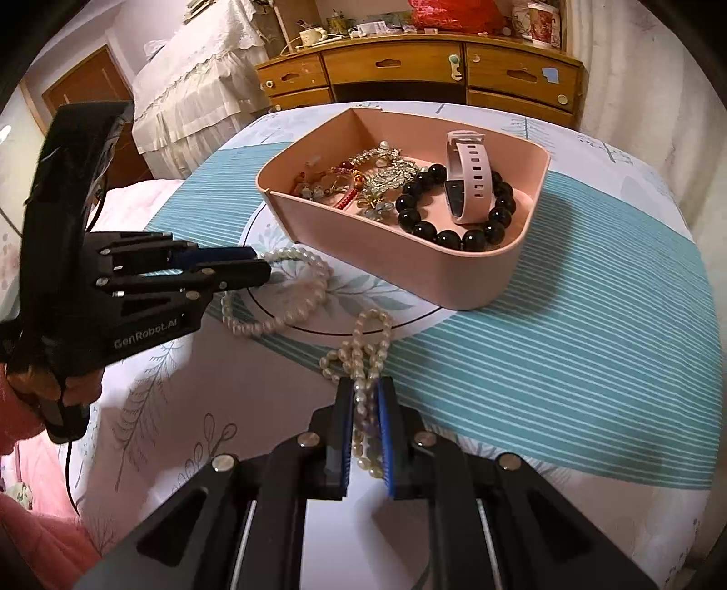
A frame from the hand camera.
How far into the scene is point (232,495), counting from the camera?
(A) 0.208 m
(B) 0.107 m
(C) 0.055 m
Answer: (C) 0.055 m
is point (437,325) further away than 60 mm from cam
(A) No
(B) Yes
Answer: (B) Yes
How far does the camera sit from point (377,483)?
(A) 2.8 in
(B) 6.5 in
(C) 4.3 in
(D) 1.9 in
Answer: (C) 4.3 in
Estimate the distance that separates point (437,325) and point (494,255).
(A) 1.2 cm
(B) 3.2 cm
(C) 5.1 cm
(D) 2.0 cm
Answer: (C) 5.1 cm
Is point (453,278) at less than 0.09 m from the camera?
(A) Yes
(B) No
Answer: (B) No
